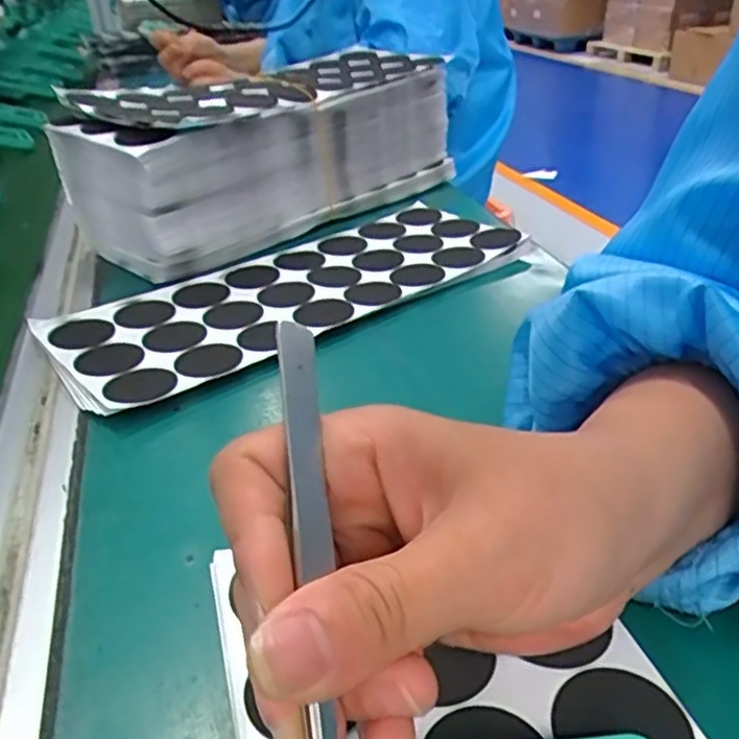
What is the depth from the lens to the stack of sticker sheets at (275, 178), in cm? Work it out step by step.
Edge pixels: (61, 186), (446, 137)
Physical size across the line of sight ≈ 30.4 cm
Apparent size = √((446 - 61)² + (186 - 137)²) = 388 px
Focal length ≈ 700 px
Depth = focal length × physical size / apparent size = 700 × 30.4 / 388 = 54.8 cm
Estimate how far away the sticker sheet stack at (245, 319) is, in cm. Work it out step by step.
Edge pixels: (56, 373), (518, 230)
Physical size across the line of sight ≈ 30.2 cm
Apparent size = √((518 - 56)² + (373 - 230)²) = 484 px
Depth = focal length × physical size / apparent size = 700 × 30.2 / 484 = 43.7 cm
